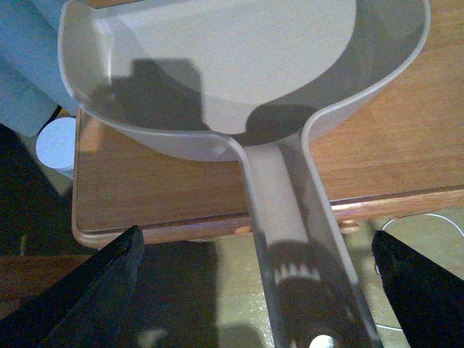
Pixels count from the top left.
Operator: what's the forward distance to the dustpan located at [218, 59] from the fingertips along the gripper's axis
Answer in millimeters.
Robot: It's 158mm.
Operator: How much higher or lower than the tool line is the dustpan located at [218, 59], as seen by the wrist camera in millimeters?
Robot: Approximately 38mm up.
